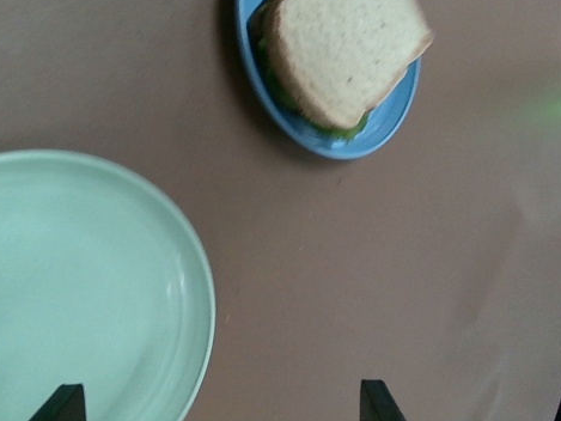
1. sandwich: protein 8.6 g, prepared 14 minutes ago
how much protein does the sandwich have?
8.6 g
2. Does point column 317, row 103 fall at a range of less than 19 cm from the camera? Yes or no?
No.
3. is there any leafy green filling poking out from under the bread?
Yes, some green filling is showing at the edge of the bread.
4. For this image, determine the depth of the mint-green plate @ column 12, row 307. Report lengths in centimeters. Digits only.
24.2
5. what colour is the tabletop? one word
Brown
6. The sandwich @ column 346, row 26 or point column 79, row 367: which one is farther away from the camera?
sandwich @ column 346, row 26
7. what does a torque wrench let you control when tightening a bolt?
The amount of torque applied
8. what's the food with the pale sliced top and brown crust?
It's a sandwich made with sliced bread.
